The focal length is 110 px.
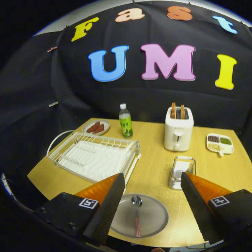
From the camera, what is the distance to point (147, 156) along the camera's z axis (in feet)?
1.604

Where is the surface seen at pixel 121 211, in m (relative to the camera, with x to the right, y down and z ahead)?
(-0.037, 0.305, 0.263)

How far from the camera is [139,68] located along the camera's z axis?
0.646m

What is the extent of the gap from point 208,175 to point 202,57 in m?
0.753

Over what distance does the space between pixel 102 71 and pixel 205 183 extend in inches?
34.33

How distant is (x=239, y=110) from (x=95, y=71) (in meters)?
1.146

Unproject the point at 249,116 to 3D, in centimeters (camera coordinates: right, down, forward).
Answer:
(98.0, -10.9, 51.7)

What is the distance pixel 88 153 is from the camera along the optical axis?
54.4cm

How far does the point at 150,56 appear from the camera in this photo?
0.575 metres

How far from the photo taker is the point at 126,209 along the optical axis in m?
0.270

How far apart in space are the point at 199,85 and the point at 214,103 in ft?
0.606

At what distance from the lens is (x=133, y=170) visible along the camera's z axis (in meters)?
0.432

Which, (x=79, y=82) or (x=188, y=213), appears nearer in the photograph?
(x=188, y=213)

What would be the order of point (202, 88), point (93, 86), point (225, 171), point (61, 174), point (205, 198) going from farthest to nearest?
point (93, 86), point (202, 88), point (61, 174), point (225, 171), point (205, 198)

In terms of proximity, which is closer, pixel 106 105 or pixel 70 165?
pixel 70 165

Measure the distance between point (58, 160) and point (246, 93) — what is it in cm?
132.8

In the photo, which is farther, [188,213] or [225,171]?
[225,171]

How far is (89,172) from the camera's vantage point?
16.72 inches

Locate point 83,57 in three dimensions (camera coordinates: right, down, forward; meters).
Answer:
(-0.386, -0.612, 0.709)

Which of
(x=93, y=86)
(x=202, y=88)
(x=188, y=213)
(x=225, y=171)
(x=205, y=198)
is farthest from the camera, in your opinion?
(x=93, y=86)

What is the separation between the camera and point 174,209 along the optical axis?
23.4cm

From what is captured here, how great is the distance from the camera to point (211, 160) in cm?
37.2

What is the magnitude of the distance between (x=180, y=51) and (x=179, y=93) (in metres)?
0.334
